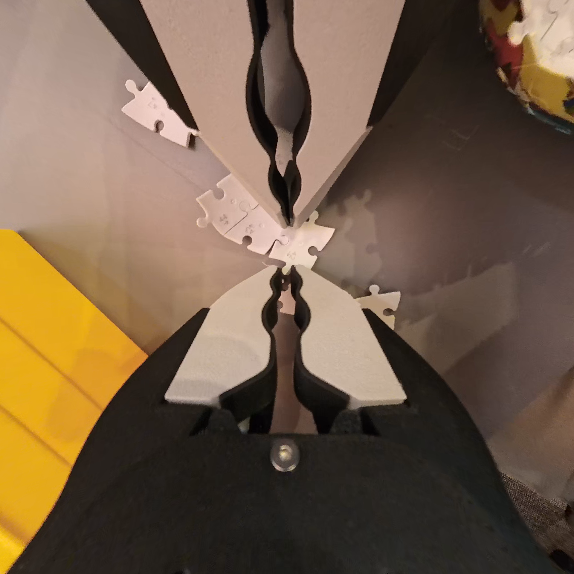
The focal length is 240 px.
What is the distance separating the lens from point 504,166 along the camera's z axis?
12.3 cm

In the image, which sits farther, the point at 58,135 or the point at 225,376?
the point at 58,135

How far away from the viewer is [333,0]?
0.054m

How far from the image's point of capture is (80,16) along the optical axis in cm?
12.8

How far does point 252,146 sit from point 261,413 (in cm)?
16.5

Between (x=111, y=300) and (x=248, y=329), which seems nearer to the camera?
(x=248, y=329)

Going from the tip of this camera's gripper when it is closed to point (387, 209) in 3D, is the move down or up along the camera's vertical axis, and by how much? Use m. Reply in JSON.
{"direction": "up", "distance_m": 0.033}

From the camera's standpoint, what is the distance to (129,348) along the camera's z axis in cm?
16.8

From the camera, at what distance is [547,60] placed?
0.219 feet

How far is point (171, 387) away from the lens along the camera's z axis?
0.066m

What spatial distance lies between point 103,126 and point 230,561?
0.647ft

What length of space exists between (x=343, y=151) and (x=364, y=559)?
0.102m

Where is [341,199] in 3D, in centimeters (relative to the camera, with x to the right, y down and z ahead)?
(3.1, -4.9, 13.6)

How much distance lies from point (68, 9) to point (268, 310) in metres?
0.193

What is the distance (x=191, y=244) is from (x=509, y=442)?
9.98 inches

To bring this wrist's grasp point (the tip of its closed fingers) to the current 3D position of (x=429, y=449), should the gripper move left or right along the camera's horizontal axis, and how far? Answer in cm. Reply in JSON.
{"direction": "right", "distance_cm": 3.1}

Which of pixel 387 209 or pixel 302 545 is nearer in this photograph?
pixel 302 545

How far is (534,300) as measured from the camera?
0.448 ft

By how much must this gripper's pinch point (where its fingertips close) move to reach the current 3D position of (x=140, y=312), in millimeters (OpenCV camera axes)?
(-103, 28, 26)

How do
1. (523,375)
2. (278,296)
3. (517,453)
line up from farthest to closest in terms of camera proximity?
(517,453)
(523,375)
(278,296)

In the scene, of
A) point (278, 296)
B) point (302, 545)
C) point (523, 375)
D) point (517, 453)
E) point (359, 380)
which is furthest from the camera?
point (517, 453)

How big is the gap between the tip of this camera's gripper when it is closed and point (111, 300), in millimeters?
128

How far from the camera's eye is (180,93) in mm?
72

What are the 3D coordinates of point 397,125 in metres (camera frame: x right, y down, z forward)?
(0.057, -0.083, 0.124)

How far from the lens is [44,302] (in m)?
0.142

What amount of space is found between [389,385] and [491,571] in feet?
0.111

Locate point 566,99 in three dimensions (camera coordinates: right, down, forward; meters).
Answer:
(0.081, -0.054, 0.070)
